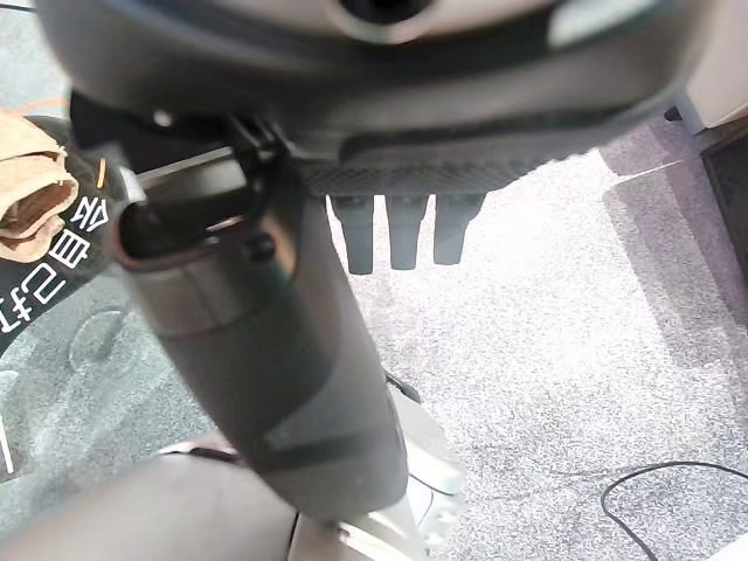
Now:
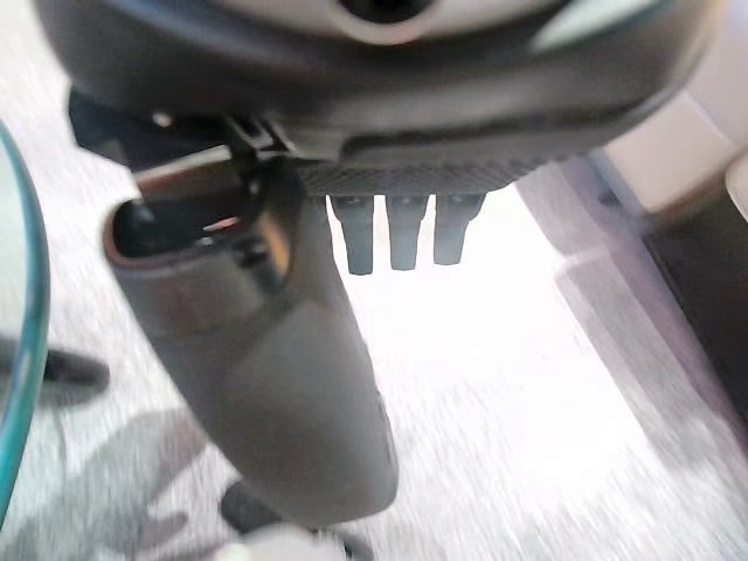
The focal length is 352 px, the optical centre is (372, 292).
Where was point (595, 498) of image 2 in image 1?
[606, 381]
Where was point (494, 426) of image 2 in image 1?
[527, 322]
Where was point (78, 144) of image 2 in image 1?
on the gripper
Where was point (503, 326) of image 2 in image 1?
[545, 239]
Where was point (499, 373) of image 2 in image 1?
[537, 280]
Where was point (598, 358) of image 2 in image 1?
[633, 269]
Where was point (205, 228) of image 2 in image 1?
on the gripper
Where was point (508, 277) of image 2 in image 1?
[557, 193]
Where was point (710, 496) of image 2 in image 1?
[712, 388]
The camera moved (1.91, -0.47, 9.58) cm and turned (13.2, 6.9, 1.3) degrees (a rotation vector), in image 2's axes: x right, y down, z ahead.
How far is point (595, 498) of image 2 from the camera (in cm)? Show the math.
Same point in image 1: (606, 381)
Lens distortion: small
Corrected for the turn = (606, 381) rotated by (-13.2, -6.9, -1.3) degrees = (568, 459)
Parallax in y = 459 - 498 = -39 px
Pixels from centre = 459 - 292 = 167 px
Depth = (focal length * move down - pixels from centre * move ahead) / parallax = (352 * (-0.47) - 167 * 9.58) / (-39) = (-165.44 - 1599.86) / (-39) = -1765.3 / (-39) = 45.3 cm
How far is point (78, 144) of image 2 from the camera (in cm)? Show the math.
Same point in image 1: it moves with the camera, so can't triangulate
Estimated depth ≈ 5.2 cm
